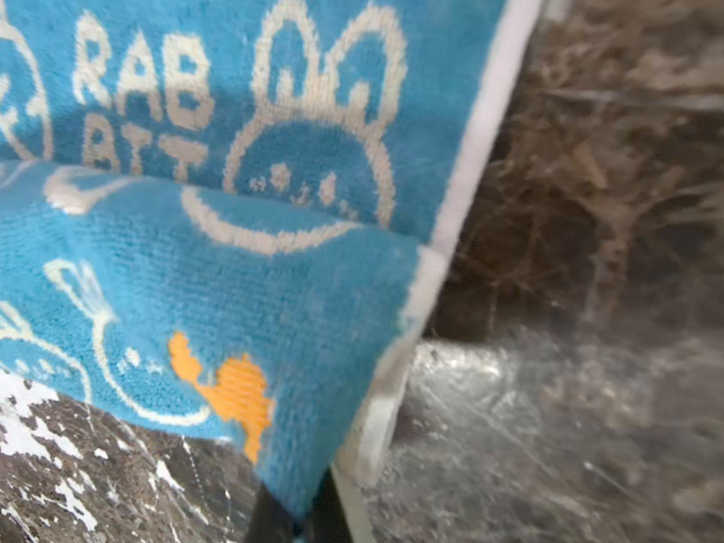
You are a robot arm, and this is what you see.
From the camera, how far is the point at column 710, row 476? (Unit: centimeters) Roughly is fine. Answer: 11 cm
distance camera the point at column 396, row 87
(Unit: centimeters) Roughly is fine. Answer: 9 cm
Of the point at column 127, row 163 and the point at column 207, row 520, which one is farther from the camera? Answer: The point at column 207, row 520
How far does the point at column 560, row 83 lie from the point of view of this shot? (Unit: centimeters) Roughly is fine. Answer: 8 cm
